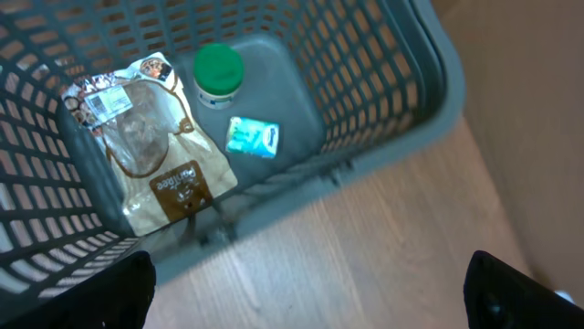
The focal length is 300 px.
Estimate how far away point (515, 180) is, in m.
0.61
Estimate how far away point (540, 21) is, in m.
0.50
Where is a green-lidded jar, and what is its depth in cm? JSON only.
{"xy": [217, 71], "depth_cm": 39.0}
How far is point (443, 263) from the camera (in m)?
0.56
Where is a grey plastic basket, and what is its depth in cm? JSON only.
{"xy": [351, 59], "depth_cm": 38.2}
